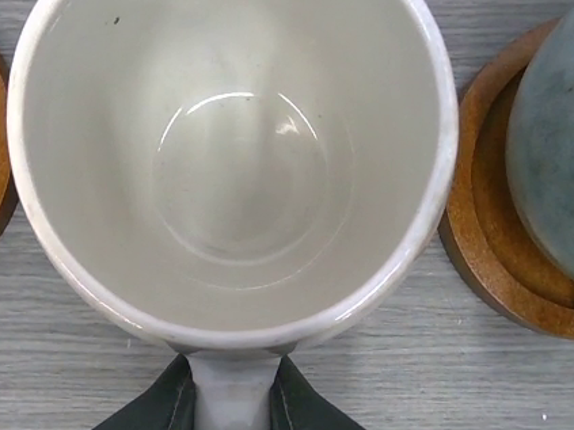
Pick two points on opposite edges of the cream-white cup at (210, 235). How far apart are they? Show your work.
Physical size ≈ 7.2 cm
Edge pixels: (37, 235), (430, 235)
Size in pixels = 430 − 37 = 393 px
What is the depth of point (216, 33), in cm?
13.1
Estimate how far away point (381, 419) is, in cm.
19.0
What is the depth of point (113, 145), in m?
0.132
